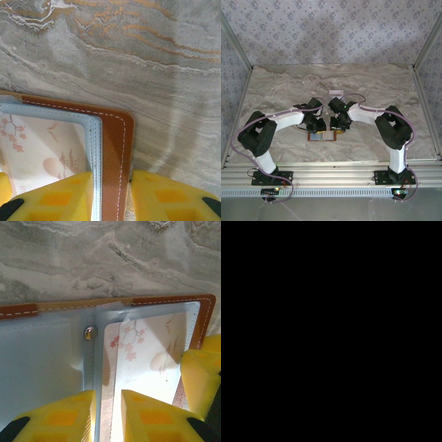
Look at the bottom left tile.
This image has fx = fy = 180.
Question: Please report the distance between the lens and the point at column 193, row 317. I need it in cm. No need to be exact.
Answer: approximately 11 cm

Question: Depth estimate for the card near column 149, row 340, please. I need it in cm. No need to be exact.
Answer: approximately 9 cm

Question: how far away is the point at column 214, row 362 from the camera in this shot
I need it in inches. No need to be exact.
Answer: approximately 4 in

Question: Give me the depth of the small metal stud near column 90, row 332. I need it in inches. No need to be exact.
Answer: approximately 3 in

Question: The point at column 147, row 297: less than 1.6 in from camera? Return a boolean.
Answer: false

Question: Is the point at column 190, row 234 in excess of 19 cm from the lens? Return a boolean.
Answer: false

